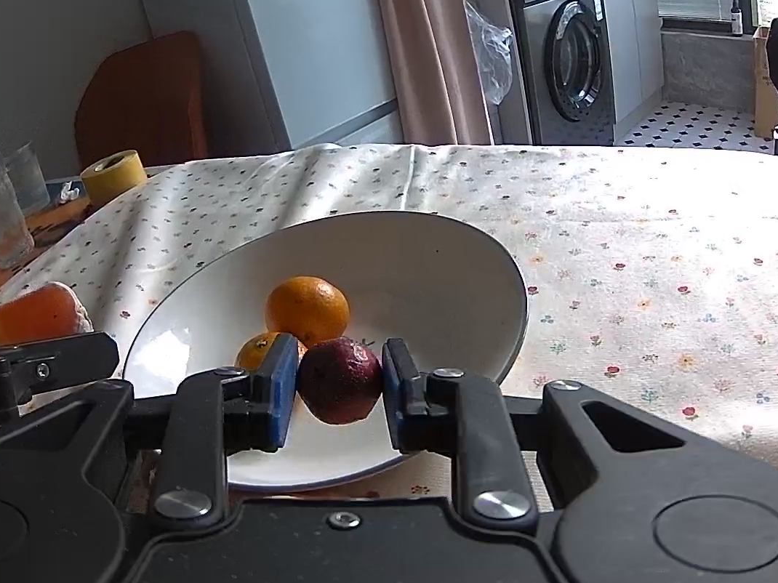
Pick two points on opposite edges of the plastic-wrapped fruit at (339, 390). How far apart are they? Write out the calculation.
True size ≈ 2.0 cm
Opposite edges: (339, 338), (339, 424)
Size in pixels = 424 - 338 = 86 px
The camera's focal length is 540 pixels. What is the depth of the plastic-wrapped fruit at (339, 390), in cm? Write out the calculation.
Distance from the camera = focal length * true size / size in pixels = 540 * 2.0 / 86 = 12.6 cm
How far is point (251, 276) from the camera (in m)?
0.334
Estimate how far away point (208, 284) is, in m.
0.324
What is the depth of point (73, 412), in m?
0.080
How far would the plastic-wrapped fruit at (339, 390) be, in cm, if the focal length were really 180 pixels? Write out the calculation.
Distance from the camera = focal length * true size / size in pixels = 180 * 2.0 / 86 = 4.2 cm
